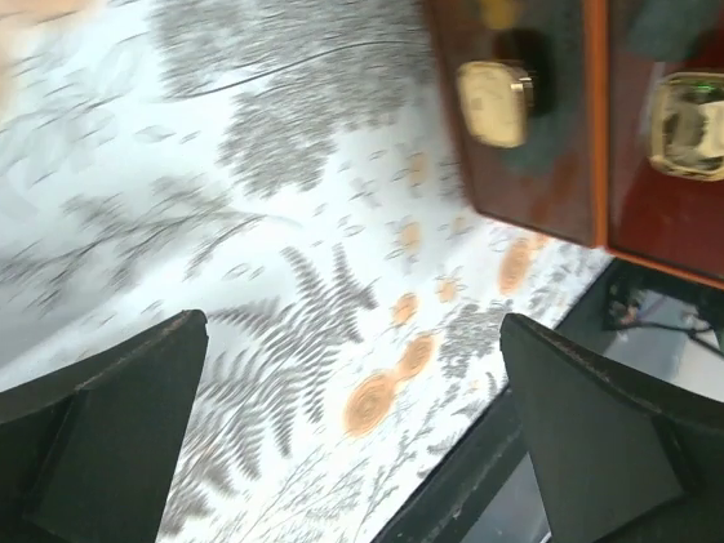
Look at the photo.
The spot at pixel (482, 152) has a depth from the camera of 24 cm.
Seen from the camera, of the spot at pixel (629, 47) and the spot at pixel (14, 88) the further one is the spot at pixel (629, 47).
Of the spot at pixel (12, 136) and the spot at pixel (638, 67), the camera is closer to the spot at pixel (12, 136).
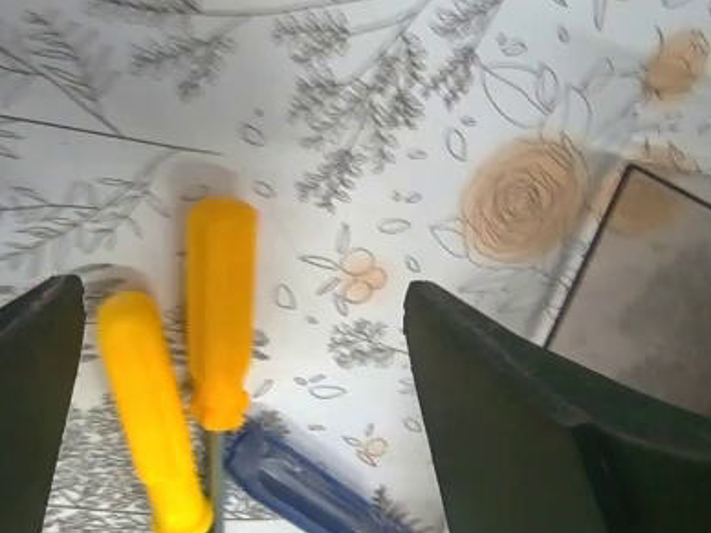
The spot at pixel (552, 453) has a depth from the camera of 8 cm.
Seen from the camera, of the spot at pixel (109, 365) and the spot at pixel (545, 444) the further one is the spot at pixel (109, 365).
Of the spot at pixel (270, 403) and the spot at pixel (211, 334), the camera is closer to the spot at pixel (211, 334).
